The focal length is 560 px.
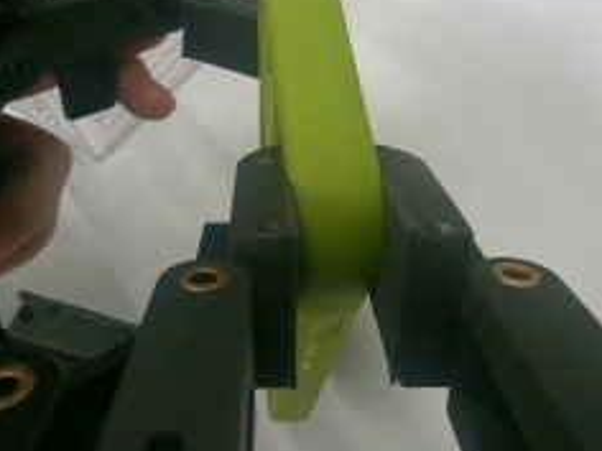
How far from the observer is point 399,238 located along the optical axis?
8.5cm

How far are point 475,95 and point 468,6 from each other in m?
0.052

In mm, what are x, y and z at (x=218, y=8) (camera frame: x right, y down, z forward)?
(-23, -61, 154)

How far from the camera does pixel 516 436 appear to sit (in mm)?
63

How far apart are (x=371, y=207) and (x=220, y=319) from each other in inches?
1.53

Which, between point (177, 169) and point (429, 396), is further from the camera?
point (177, 169)

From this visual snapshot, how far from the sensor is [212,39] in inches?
6.43

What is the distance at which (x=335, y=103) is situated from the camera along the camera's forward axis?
10.4 centimetres

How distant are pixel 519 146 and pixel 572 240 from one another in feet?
0.150

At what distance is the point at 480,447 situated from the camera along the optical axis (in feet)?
0.240

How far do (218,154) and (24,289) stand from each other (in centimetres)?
13.9

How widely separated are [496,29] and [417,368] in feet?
0.720

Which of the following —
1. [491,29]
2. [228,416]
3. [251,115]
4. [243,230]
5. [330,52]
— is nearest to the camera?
[228,416]

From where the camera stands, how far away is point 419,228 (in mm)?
81

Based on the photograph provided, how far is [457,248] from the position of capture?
7.9 centimetres

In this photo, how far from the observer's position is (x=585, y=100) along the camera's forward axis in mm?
231

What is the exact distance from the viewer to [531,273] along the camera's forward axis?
0.249 ft

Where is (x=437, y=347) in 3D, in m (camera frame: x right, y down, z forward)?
(0.021, 0.018, 0.085)

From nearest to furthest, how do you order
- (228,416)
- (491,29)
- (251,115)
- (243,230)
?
(228,416) < (243,230) < (491,29) < (251,115)

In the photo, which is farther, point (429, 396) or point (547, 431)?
point (429, 396)

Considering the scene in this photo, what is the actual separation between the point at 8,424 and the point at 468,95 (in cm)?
23.9

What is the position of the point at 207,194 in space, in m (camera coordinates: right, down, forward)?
(-0.049, -0.016, 0.289)
